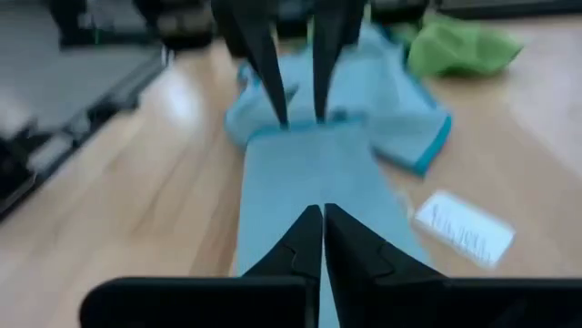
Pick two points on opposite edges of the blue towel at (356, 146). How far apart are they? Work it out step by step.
Real size ≈ 16.0 cm
Edge pixels: (246, 152), (442, 142)
Size in the image = √((442 - 246)² + (152 - 142)²) = 196 px
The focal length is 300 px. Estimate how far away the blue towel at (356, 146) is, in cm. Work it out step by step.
Depth = focal length · real size / size in the image = 300 · 16.0 / 196 = 24.5 cm
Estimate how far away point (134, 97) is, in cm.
36.6
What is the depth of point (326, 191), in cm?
20.5
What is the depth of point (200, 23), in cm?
19.0
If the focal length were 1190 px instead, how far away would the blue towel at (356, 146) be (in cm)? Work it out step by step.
Depth = focal length · real size / size in the image = 1190 · 16.0 / 196 = 97.1 cm
